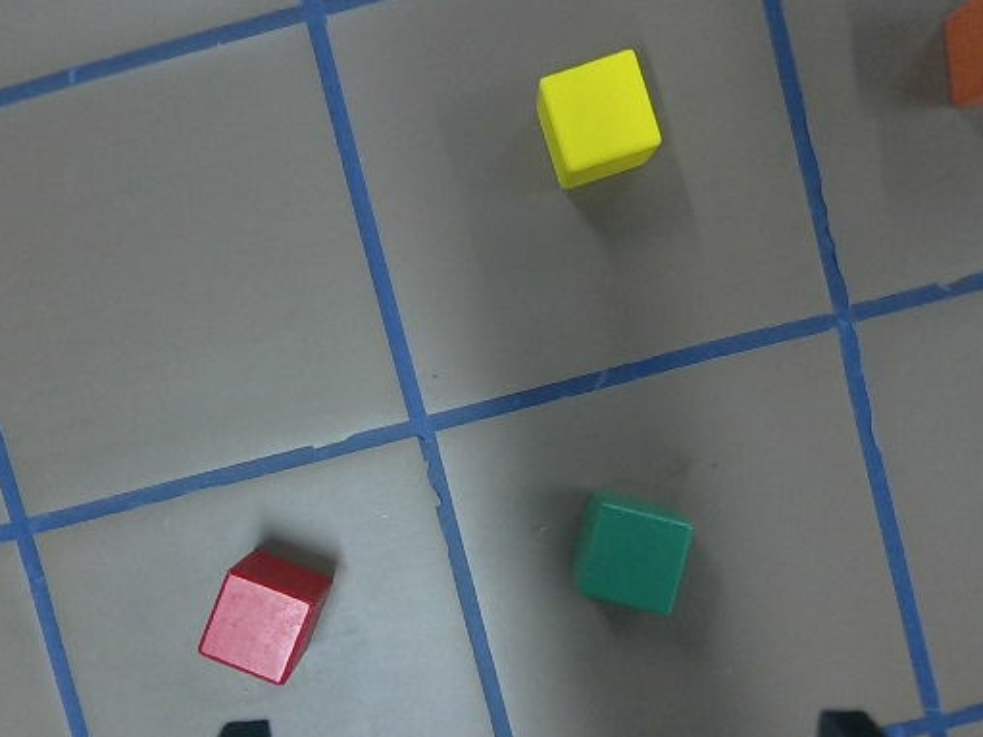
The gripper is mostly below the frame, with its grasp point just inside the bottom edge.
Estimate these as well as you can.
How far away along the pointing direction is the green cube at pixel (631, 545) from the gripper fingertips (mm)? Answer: Approx. 287 millimetres.
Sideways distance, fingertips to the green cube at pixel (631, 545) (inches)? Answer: Close to 2.7 inches right.
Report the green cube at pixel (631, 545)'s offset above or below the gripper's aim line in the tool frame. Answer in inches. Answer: The gripper's vertical error to the green cube at pixel (631, 545), expressed in its own frame, is 1.6 inches down.
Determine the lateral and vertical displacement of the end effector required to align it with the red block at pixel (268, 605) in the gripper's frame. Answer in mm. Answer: Aligning the claw with the red block at pixel (268, 605) in the gripper's own frame takes 117 millimetres left and 73 millimetres down.
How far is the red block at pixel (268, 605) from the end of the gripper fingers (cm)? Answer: Around 32.1 centimetres to the red block at pixel (268, 605).
